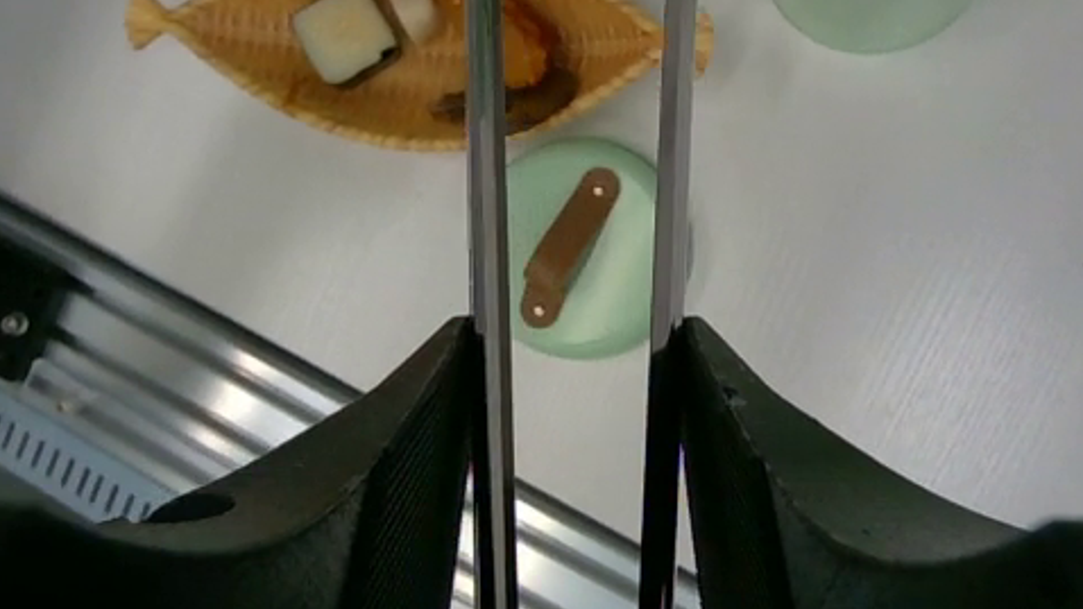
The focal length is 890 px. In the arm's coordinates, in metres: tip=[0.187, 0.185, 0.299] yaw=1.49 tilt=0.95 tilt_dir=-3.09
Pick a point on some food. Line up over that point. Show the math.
Food: at (347, 37)
Going straight down, the gripper lands at: (689, 280)
Gap right in the picture ≈ -0.164 m
Gap up in the picture ≈ 0.118 m
Picture right, in the arm's axes = (cos(yaw), sin(yaw)) = (cos(1.49), sin(1.49)) = (0.081, 0.997)
Picture up, in the arm's axes = (-sin(yaw), cos(yaw)) = (-0.997, 0.081)
Move = gap right × picture right + gap up × picture up = -0.164 × (0.081, 0.997) + 0.118 × (-0.997, 0.081) = (-0.131, -0.154) m
Goal = tip + move = (0.187, 0.185) + (-0.131, -0.154) = (0.056, 0.031) m
Length of the move = √((-0.131)² + (-0.154)²) = 0.202 m
Already lined up (within 0.02 m)? 0.202 ≥ 0.02, so no
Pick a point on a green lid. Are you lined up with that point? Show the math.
Green lid: at (603, 320)
Going straight down, the gripper lands at: (689, 280)
Gap right in the picture ≈ -0.040 m
Gap up in the picture ≈ -0.018 m
Picture right, in the arm's axes = (cos(yaw), sin(yaw)) = (cos(1.49), sin(1.49)) = (0.081, 0.997)
Picture up, in the arm's axes = (-sin(yaw), cos(yaw)) = (-0.997, 0.081)
Move = gap right × picture right + gap up × picture up = -0.040 × (0.081, 0.997) + (-0.018) × (-0.997, 0.081) = (0.015, -0.041) m
Goal = tip + move = (0.187, 0.185) + (0.015, -0.041) = (0.202, 0.144) m
Length of the move = √(0.015² + (-0.041)²) = 0.044 m
Lined up (within 0.02 m)? 0.044 ≥ 0.02, so no
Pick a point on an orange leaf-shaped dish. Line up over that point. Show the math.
Orange leaf-shaped dish: at (236, 26)
Going straight down, the gripper lands at: (689, 280)
Gap right in the picture ≈ -0.227 m
Gap up in the picture ≈ 0.128 m
Picture right, in the arm's axes = (cos(yaw), sin(yaw)) = (cos(1.49), sin(1.49)) = (0.081, 0.997)
Picture up, in the arm's axes = (-sin(yaw), cos(yaw)) = (-0.997, 0.081)
Move = gap right × picture right + gap up × picture up = -0.227 × (0.081, 0.997) + 0.128 × (-0.997, 0.081) = (-0.146, -0.216) m
Goal = tip + move = (0.187, 0.185) + (-0.146, -0.216) = (0.041, -0.031) m
Length of the move = √((-0.146)² + (-0.216)²) = 0.261 m
Already lined up (within 0.02 m)? 0.261 ≥ 0.02, so no
